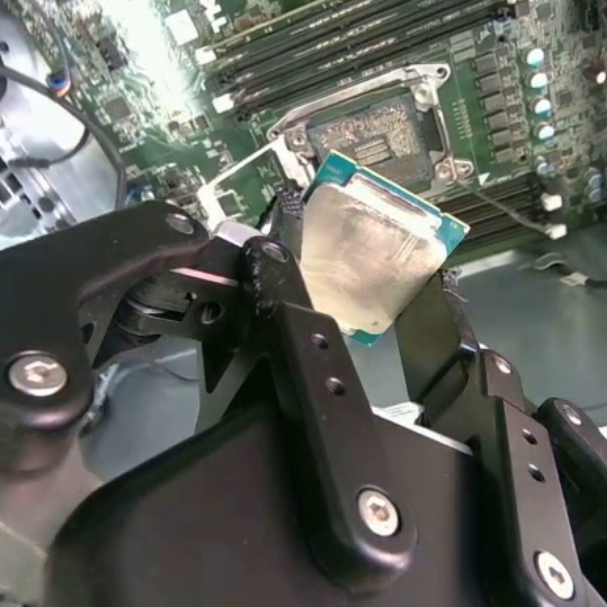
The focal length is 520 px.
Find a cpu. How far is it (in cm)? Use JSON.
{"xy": [370, 260], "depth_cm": 14.7}
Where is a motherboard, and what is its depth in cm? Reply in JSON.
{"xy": [169, 57], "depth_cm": 26.6}
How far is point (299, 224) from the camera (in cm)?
13.3
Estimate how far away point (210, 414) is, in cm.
10.0
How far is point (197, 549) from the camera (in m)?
0.055
